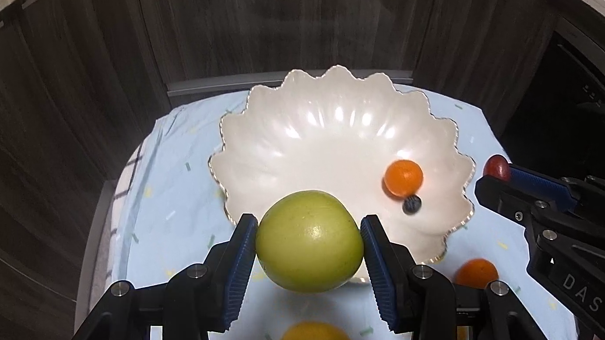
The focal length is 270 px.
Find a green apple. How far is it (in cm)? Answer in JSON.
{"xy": [310, 240], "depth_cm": 9.6}
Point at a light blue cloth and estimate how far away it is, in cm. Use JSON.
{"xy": [172, 205], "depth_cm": 28.6}
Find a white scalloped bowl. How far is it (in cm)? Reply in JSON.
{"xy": [312, 140], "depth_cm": 35.9}
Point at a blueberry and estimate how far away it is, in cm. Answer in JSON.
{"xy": [412, 205], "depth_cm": 28.0}
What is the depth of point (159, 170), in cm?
31.6
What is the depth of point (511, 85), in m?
0.631
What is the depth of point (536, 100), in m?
0.561
